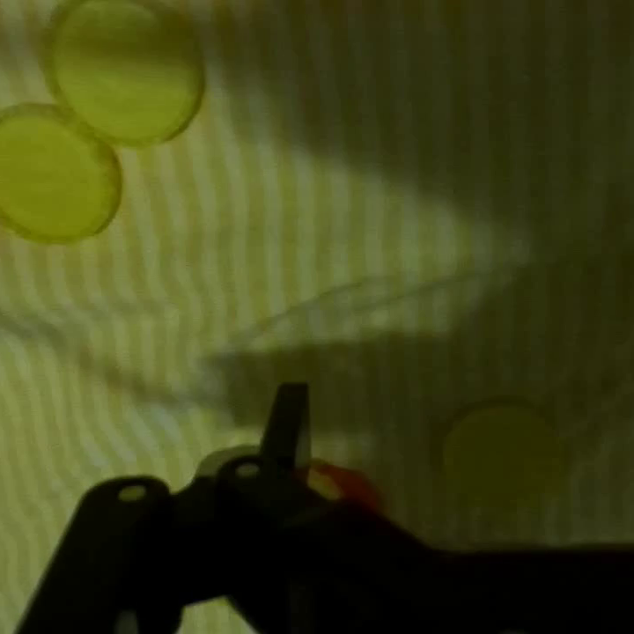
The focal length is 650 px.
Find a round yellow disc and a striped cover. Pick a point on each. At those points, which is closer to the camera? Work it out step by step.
Round yellow disc: at (500, 443), depth ≈ 17.6 cm
Striped cover: at (543, 203), depth ≈ 14.8 cm
Comparison: 14.8 < 17.6
Closer to the camera: striped cover
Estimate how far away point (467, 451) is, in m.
0.178
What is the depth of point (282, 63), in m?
0.141
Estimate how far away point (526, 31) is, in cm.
13.3
